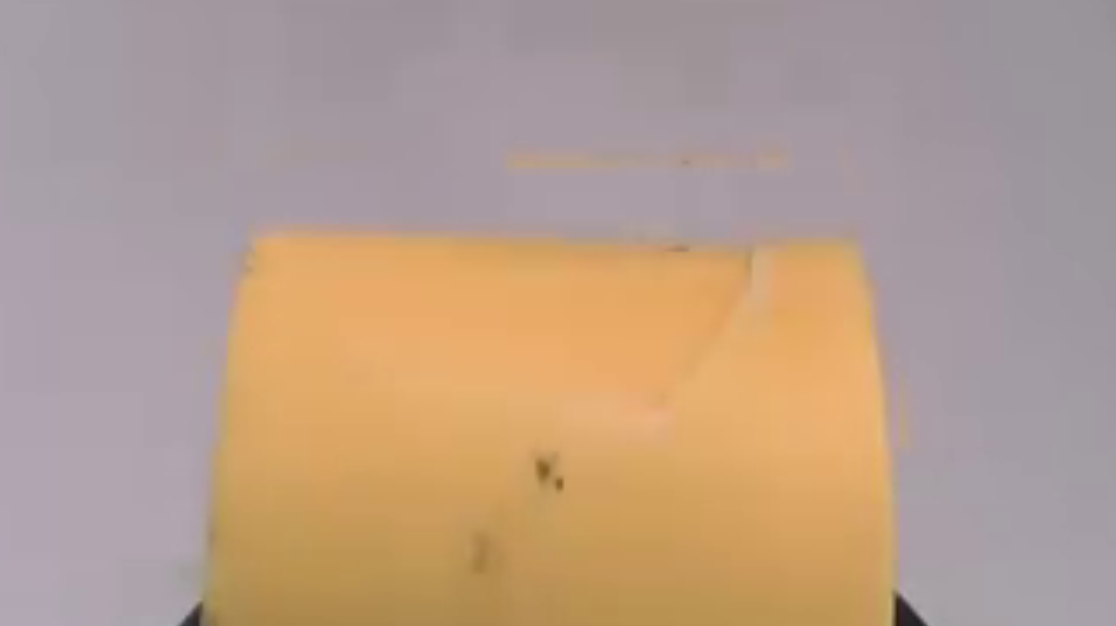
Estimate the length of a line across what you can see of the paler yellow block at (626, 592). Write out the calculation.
Real size ≈ 3.1 cm
Opposite edges: (208, 592), (890, 592)
Size in pixels = 890 - 208 = 682 px
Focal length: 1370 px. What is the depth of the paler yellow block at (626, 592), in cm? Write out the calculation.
Distance = focal length × real size / size in pixels = 1370 × 3.1 / 682 = 6.2 cm
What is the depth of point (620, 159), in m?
0.305
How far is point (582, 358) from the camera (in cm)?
6.3
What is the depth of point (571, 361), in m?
0.063
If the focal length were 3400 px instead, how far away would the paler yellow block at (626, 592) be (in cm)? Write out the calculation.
Distance = focal length × real size / size in pixels = 3400 × 3.1 / 682 = 15.5 cm
